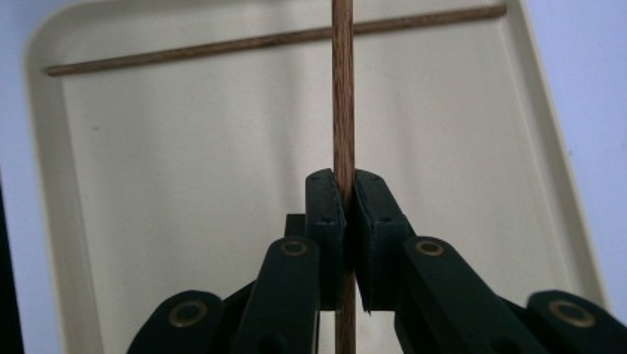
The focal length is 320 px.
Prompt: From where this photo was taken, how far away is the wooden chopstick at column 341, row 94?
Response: About 9.6 centimetres.

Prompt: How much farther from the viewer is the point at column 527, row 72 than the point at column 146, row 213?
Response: Just about 2.8 centimetres.

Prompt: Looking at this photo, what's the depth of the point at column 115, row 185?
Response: Estimated at 16.0 centimetres.

